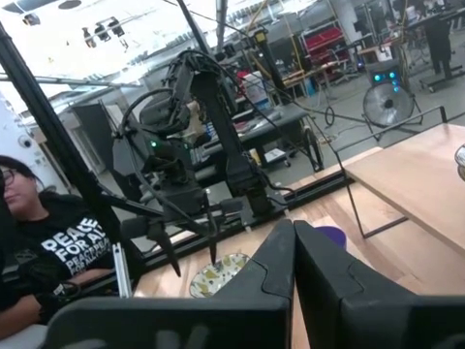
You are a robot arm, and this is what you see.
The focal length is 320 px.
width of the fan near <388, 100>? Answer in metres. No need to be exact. Approximately 0.5 m.
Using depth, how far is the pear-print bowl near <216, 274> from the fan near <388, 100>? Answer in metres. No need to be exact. Approximately 3.0 m.
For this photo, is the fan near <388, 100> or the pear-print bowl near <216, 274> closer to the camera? The pear-print bowl.
